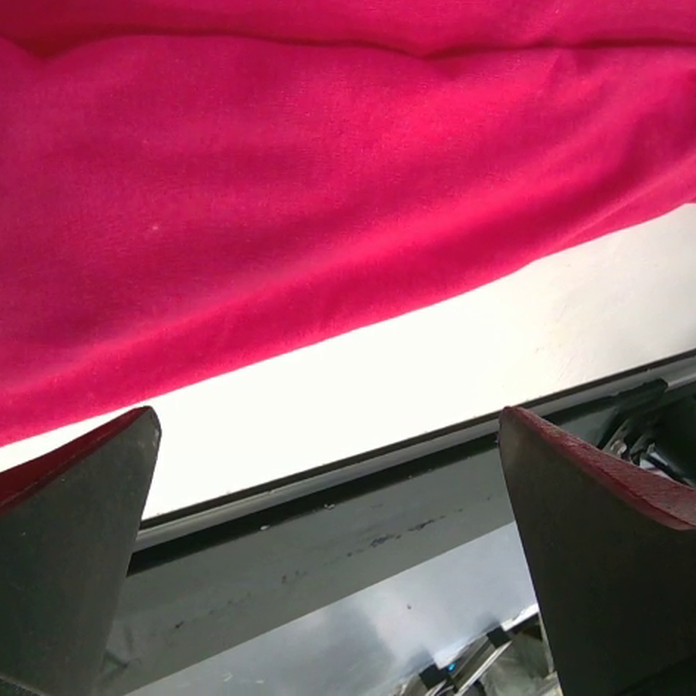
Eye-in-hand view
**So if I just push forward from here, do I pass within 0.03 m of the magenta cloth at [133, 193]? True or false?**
false

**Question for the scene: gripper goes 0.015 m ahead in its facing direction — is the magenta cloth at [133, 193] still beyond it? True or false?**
true

